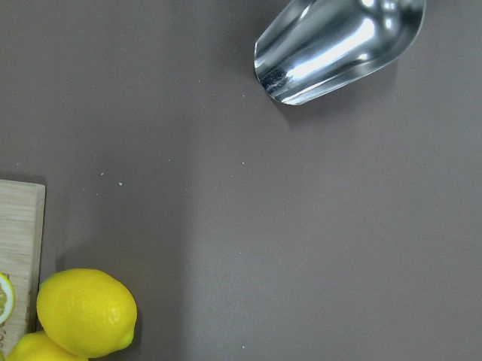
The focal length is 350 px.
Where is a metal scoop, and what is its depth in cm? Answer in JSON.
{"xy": [324, 44], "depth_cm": 30.5}
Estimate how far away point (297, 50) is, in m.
0.31
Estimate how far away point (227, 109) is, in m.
0.33
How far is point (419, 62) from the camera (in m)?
0.33
